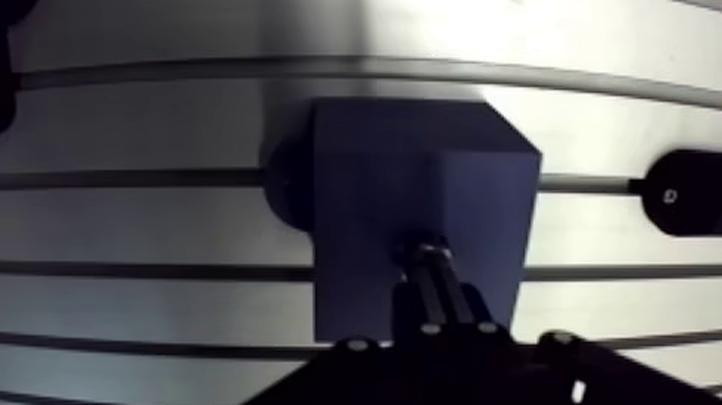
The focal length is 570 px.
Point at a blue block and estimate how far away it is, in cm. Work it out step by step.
Pixel: (423, 162)
Edges: (314, 220), (530, 217)
Size in pixels = √((530 - 314)² + (220 - 217)²) = 216 px
True size ≈ 7.3 cm
Distance from the camera = focal length · true size / size in pixels = 570 · 7.3 / 216 = 19.3 cm
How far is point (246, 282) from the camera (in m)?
0.277
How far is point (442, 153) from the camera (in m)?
0.175
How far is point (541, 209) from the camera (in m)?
0.260
